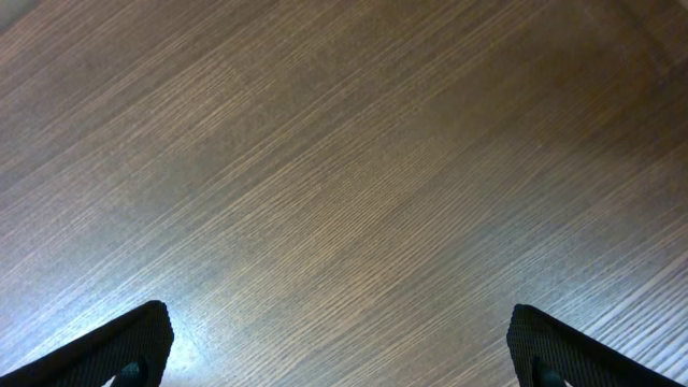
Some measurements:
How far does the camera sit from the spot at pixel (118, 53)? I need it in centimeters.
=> around 30.2 centimeters
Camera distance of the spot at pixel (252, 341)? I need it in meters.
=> around 0.289 meters
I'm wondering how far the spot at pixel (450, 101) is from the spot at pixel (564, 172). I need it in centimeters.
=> around 10.8 centimeters
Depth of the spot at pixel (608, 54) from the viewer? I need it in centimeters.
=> around 28.2 centimeters
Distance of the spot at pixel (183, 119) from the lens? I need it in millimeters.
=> around 297 millimeters
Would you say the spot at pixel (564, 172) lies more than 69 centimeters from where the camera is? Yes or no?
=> no
